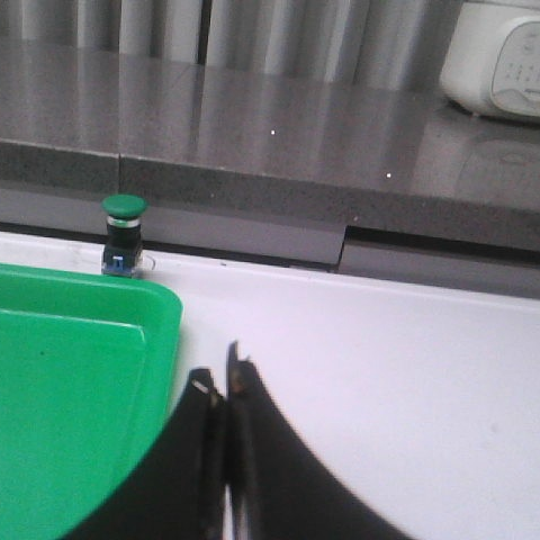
**Compute the distance from the fingertips to the green tray at pixel (15, 405). [inches] No need to be exact.**
11 inches

**Please say if the green button at pixel (124, 232) is on the left or right of the tool.**
left

**Teleop check — nudging the hand 7 inches forward, would it still be short of the green button at pixel (124, 232)?**
yes

